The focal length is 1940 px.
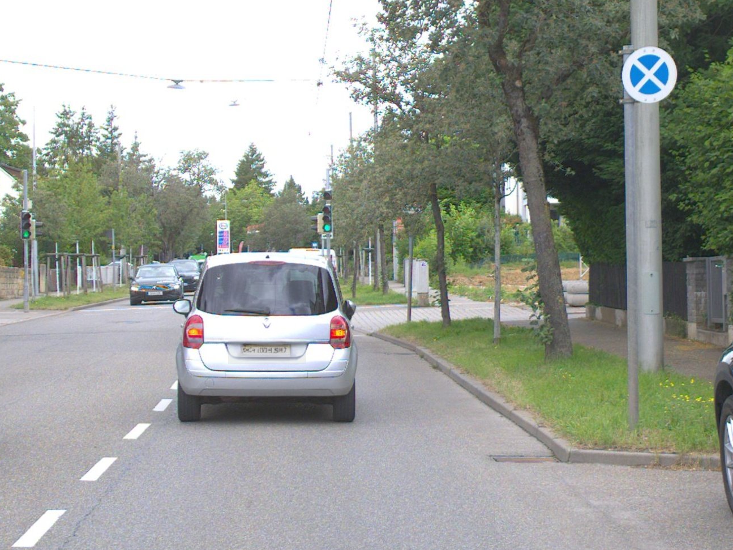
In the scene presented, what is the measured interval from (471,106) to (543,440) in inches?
519

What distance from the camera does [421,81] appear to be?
29.9 m

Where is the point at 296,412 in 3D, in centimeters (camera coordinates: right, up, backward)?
(-64, -124, -1773)

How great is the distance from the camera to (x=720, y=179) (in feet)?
81.4

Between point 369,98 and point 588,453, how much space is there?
2157cm

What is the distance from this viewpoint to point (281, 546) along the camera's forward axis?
10424 millimetres

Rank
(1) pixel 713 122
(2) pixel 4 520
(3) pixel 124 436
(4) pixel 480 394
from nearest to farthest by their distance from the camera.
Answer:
(2) pixel 4 520 < (3) pixel 124 436 < (4) pixel 480 394 < (1) pixel 713 122

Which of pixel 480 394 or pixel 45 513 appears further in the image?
pixel 480 394

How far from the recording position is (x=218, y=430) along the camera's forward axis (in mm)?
17563

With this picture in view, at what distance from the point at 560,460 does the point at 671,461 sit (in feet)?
4.62

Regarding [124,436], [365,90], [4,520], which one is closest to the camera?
[4,520]

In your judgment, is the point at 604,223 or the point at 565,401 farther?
the point at 604,223

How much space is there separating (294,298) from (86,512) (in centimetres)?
535

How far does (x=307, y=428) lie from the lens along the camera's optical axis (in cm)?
1761

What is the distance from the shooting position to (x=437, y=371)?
2685 cm

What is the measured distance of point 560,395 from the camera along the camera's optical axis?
18.9 m

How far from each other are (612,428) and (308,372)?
3.09 metres

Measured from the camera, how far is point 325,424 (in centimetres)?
1816

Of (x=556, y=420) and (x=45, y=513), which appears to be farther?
(x=556, y=420)

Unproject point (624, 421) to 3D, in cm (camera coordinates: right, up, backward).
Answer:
(205, -116, -1543)

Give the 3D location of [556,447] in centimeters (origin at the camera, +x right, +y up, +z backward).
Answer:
(157, -141, -1600)

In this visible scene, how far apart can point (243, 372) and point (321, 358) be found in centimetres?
69

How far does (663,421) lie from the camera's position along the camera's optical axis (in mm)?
15380
